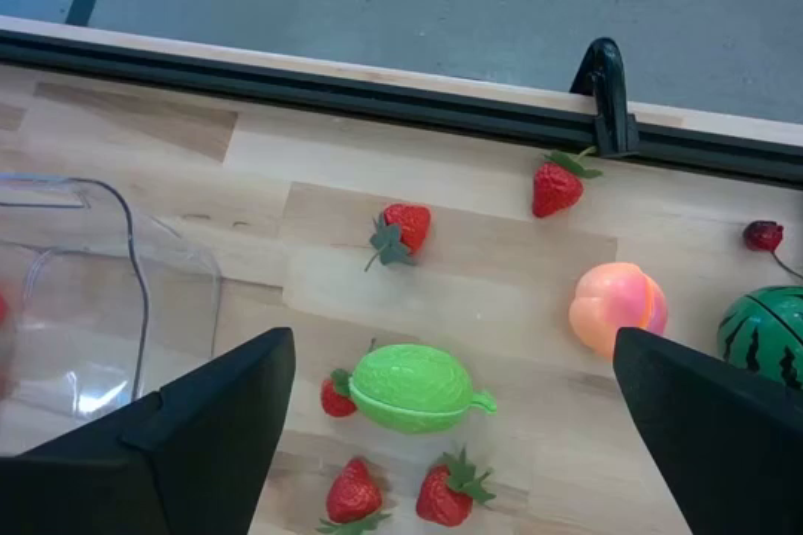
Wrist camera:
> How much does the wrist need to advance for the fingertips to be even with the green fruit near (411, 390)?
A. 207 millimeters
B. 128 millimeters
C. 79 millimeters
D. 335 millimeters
B
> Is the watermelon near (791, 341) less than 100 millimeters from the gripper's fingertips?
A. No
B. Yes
A
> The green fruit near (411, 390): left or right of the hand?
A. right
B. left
B
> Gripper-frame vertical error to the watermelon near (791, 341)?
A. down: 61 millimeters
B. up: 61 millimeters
A
